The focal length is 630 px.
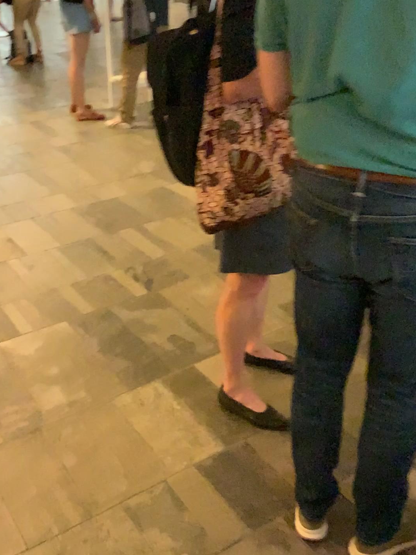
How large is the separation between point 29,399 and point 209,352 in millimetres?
684

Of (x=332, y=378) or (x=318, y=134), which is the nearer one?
(x=318, y=134)

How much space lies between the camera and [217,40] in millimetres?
1514

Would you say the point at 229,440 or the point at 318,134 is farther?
the point at 229,440

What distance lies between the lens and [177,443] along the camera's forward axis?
78.2 inches

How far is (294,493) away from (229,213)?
76cm

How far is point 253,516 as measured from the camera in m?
1.72

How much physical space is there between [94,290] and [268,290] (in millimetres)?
986

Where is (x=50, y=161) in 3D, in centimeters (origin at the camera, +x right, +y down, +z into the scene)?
(-113, -84, 453)

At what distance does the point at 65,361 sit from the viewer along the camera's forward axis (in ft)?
7.85

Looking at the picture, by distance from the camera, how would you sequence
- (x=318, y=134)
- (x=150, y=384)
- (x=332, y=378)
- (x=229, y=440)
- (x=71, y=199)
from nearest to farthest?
(x=318, y=134) → (x=332, y=378) → (x=229, y=440) → (x=150, y=384) → (x=71, y=199)

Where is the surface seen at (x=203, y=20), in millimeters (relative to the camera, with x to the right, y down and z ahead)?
(-11, -615, 1511)

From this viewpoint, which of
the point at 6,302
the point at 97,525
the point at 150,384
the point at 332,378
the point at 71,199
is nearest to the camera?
the point at 332,378

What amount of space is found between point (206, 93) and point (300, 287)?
53 centimetres

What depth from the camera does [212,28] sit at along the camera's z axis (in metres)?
1.51

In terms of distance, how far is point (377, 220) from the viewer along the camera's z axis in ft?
3.83

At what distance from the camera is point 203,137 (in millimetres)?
1604

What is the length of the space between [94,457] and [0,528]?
340 mm

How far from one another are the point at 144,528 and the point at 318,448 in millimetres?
545

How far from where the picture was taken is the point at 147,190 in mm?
3923

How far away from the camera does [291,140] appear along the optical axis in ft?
4.12

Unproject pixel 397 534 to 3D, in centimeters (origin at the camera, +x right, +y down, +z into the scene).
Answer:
(48, 66, 159)

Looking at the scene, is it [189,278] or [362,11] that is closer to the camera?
[362,11]
